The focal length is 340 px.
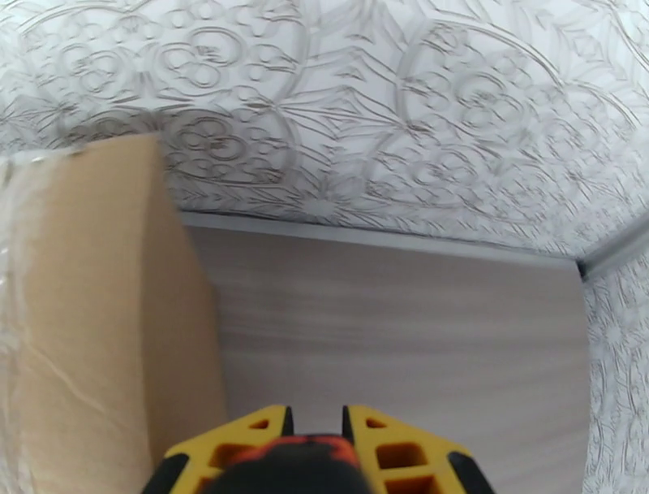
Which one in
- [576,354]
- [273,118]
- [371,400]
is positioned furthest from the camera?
[576,354]

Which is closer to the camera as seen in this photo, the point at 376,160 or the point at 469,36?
the point at 469,36

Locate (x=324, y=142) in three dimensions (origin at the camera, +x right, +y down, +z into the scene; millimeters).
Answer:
(3, -69, 215)

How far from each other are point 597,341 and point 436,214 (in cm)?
29.5

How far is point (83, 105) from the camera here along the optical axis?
0.174 metres

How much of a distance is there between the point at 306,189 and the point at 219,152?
0.243ft

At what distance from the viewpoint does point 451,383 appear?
23.8 cm

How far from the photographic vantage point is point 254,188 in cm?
26.3

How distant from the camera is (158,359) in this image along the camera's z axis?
93 mm

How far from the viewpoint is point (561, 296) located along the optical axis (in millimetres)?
285

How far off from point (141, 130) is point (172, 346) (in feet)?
0.546

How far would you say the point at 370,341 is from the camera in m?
0.246

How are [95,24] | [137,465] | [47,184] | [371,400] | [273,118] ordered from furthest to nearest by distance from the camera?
[371,400] > [273,118] > [95,24] > [47,184] > [137,465]

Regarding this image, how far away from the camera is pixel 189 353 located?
0.442 feet

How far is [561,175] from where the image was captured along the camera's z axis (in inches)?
8.46

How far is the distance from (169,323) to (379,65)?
6.21 inches

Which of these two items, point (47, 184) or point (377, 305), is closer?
point (47, 184)

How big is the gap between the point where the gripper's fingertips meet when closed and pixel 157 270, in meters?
0.071

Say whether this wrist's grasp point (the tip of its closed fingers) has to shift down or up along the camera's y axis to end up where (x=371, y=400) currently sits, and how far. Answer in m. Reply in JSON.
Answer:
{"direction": "down", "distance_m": 0.061}

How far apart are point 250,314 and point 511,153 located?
0.734 feet

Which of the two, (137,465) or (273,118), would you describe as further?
(273,118)

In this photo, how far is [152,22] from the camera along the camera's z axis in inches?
5.08

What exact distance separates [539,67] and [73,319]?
239 millimetres

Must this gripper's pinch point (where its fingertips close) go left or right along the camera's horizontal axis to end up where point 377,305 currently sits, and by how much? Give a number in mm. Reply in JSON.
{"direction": "right", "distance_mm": 42}

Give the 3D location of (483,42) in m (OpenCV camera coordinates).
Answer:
(0.084, -0.106, 0.134)

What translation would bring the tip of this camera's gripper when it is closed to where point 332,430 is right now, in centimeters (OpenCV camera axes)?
(0.6, 7.9, 12.5)

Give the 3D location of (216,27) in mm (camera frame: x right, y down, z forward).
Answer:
(-53, -112, 137)
